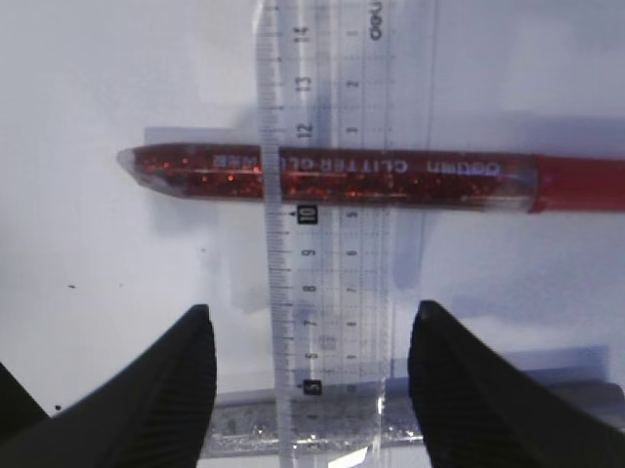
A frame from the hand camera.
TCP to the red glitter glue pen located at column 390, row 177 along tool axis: 0.9 centimetres
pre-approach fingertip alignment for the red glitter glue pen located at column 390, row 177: right: 2.0 centimetres, then up: 3.4 centimetres
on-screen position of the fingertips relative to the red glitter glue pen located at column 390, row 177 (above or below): below
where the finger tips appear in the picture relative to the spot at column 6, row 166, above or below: below
